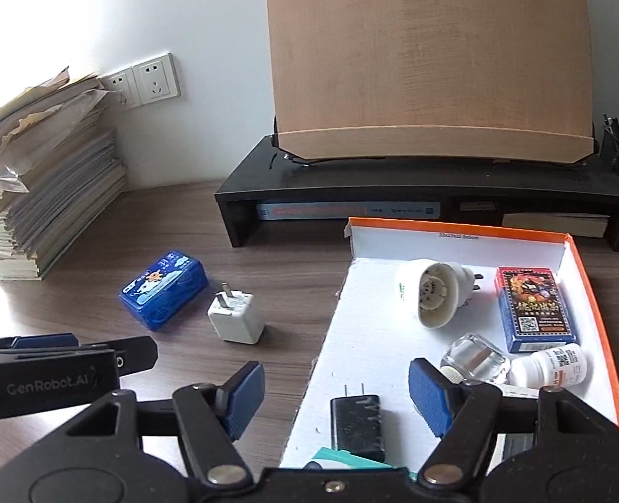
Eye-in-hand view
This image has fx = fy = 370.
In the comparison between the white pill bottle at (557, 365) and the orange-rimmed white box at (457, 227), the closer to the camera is the white pill bottle.
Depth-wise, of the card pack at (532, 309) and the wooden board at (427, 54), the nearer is the card pack.
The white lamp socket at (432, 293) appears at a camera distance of 0.284 m.
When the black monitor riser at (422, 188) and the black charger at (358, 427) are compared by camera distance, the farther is the black monitor riser.
